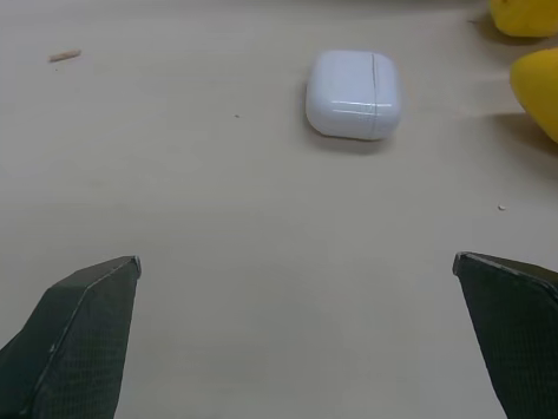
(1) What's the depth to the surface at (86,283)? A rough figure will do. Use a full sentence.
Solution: Relative to the camera, the surface at (86,283) sits at a depth of 7 cm.
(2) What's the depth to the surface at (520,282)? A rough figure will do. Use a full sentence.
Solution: Relative to the camera, the surface at (520,282) sits at a depth of 8 cm.
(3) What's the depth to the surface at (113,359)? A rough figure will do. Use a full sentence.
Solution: Relative to the camera, the surface at (113,359) sits at a depth of 8 cm.
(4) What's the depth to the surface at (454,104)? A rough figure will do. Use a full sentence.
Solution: Relative to the camera, the surface at (454,104) sits at a depth of 24 cm.
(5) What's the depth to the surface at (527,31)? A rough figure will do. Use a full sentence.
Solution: Relative to the camera, the surface at (527,31) sits at a depth of 28 cm.
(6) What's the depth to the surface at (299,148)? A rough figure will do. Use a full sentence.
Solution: Relative to the camera, the surface at (299,148) sits at a depth of 22 cm.
